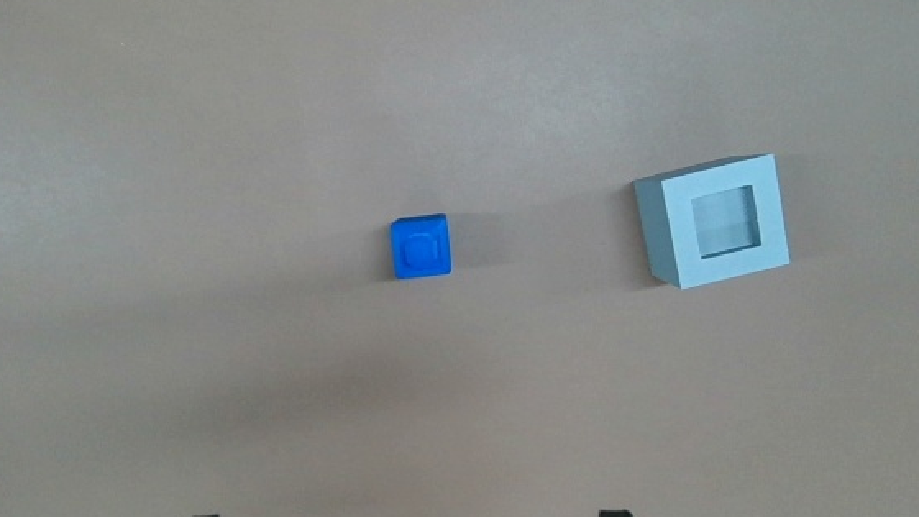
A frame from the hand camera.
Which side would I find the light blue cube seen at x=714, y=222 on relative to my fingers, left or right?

right

